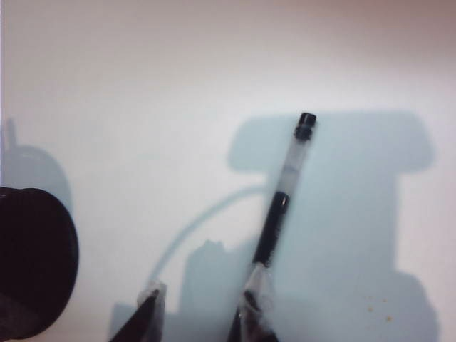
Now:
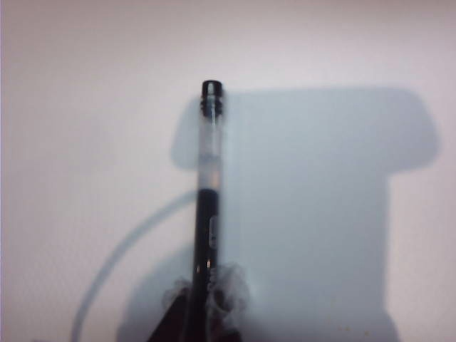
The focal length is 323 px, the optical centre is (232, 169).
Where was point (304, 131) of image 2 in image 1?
[350, 153]
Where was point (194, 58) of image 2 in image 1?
[267, 94]
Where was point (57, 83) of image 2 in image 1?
[160, 106]
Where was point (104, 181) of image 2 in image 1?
[193, 181]
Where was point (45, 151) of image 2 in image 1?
[149, 156]
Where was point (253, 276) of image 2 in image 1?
[305, 258]
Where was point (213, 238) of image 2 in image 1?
[277, 227]
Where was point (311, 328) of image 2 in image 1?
[348, 298]
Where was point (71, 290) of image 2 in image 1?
[164, 260]
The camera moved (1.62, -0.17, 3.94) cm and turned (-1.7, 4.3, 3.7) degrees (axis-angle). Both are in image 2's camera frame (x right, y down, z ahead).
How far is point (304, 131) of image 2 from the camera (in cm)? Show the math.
Same point in image 1: (350, 153)
Lens distortion: small
Corrected for the turn = (350, 153) rotated by (1.7, -4.3, -3.7) degrees = (322, 137)
Disparity in x = 322 - 304 = 18 px
Pixels from centre = 322 - 232 = 90 px
Depth = (focal length * move right - pixels from centre * move ahead) / disparity = (323 * 1.62 - 90 * 3.94) / 18 = (523.26 - 354.6) / 18 = 168.66 / 18 = 9.4 cm
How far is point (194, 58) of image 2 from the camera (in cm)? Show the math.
Same point in image 1: (267, 94)
Lens distortion: small
Corrected for the turn = (267, 94) rotated by (1.7, -4.3, -3.7) degrees = (238, 83)
Disparity in x = 238 - 194 = 44 px
Pixels from centre = 238 - 232 = 6 px
Depth = (focal length * move right - pixels from centre * move ahead) / disparity = (323 * 1.62 - 6 * 3.94) / 44 = (523.26 - 23.64) / 44 = 499.62 / 44 = 11.4 cm
